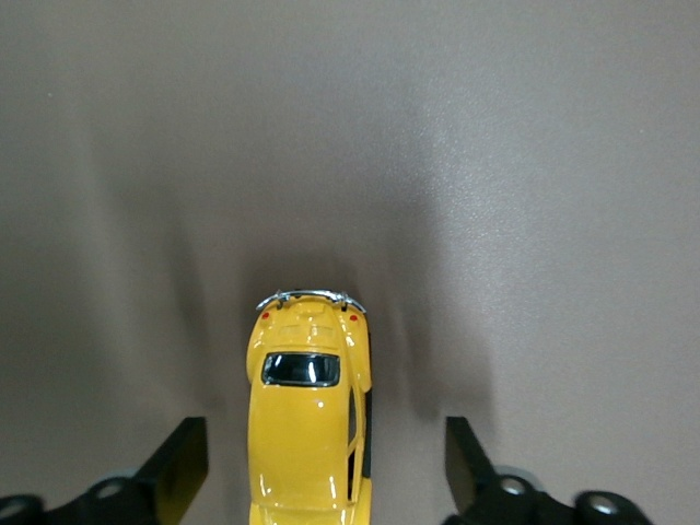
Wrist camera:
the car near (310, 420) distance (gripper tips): 3.1 cm
